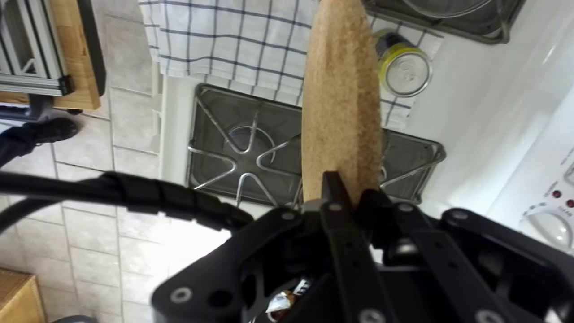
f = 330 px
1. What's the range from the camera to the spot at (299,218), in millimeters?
119 mm
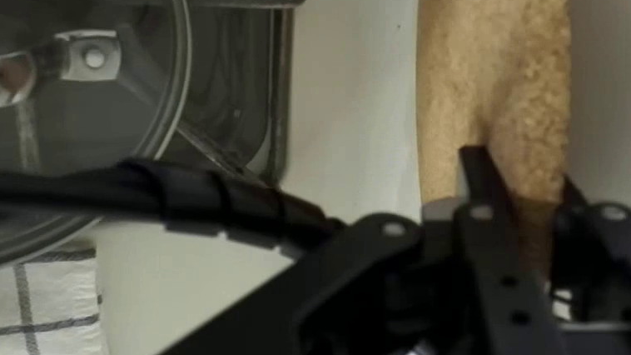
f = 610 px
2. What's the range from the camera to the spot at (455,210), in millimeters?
131 mm
